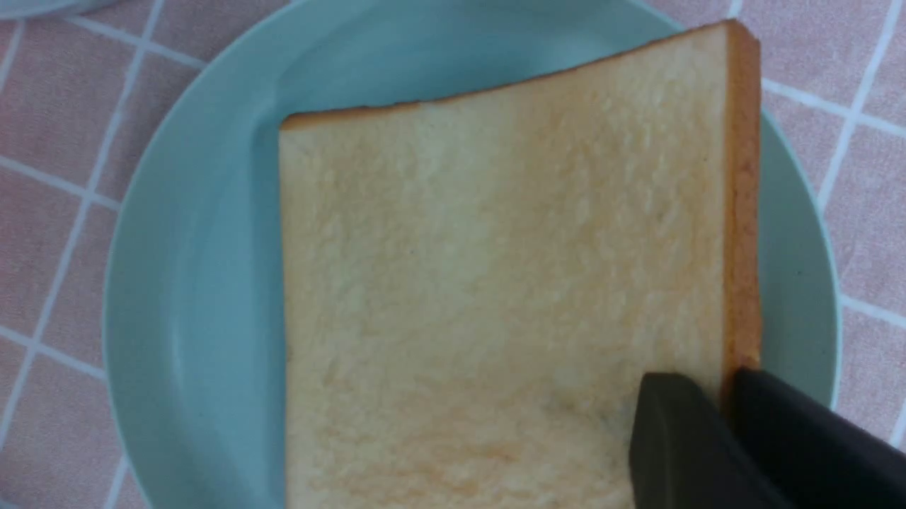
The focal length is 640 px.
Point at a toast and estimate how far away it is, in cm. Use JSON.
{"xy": [520, 267], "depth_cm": 13.8}
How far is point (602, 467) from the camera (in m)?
0.126
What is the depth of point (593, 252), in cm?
12.7
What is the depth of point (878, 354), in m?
0.186
